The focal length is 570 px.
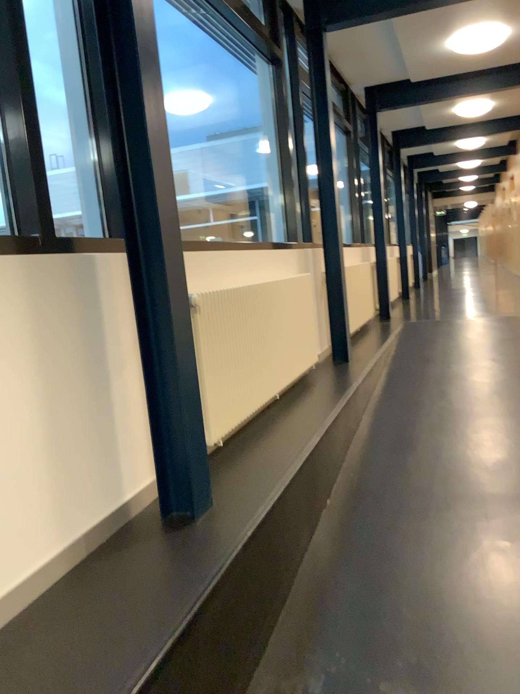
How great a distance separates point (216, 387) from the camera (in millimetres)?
2887

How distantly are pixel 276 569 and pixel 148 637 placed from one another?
88 cm

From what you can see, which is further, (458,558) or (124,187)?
(458,558)

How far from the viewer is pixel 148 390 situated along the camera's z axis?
86.3 inches

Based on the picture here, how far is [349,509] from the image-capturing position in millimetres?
3053

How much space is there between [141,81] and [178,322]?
860 mm

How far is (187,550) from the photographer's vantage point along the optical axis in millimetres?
1987

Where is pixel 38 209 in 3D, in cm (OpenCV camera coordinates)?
(-76, -45, 197)

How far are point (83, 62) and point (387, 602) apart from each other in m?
2.53

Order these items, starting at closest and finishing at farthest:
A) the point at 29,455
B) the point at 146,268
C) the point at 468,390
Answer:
1. the point at 29,455
2. the point at 146,268
3. the point at 468,390

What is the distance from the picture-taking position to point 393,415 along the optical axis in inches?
169

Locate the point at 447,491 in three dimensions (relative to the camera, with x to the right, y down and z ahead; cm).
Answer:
(102, 82, 312)

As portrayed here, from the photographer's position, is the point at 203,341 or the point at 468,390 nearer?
the point at 203,341

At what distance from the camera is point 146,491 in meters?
2.43

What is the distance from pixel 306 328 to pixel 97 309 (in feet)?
8.21

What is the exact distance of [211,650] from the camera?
170 cm

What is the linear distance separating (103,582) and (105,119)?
5.82 ft

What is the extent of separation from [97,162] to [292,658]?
82.0 inches

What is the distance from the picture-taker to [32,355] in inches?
71.2

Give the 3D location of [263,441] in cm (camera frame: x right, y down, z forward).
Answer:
(2, 55, 310)

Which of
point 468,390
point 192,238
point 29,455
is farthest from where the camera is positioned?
point 468,390

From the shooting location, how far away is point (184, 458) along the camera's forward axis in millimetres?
2193

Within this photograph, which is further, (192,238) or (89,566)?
(192,238)
